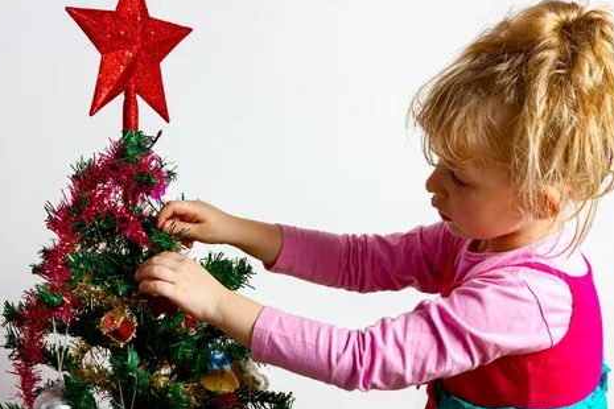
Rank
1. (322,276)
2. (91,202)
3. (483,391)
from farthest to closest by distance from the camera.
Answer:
(322,276), (483,391), (91,202)

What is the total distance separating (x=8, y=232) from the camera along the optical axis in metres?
1.33

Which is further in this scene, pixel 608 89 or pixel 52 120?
pixel 52 120

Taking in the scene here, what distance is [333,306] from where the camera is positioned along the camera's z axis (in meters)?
1.49

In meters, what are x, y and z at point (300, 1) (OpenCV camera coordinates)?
(-0.01, -0.33, 1.41)

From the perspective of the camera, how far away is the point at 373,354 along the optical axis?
81 cm

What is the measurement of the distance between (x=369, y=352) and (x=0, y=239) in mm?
743

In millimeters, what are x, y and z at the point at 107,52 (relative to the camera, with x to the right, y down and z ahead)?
(-183, -140, 799)

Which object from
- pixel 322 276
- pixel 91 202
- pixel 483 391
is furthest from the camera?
pixel 322 276

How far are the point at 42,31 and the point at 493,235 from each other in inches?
31.3

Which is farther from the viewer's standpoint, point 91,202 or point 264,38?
point 264,38

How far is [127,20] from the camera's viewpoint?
0.80 metres

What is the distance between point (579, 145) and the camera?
84 cm

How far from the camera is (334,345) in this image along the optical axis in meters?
0.81

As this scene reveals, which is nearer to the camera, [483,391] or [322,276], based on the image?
[483,391]

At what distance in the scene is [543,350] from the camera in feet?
2.84

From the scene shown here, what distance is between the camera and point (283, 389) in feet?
4.83

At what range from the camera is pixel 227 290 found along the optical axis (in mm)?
797

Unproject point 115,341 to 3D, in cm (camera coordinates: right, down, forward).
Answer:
(-17, 12, 76)

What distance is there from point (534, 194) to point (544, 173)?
0.02 metres

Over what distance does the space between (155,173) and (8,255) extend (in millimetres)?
644

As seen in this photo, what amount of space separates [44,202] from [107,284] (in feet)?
1.98

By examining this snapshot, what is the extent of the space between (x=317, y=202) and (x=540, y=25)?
642 millimetres
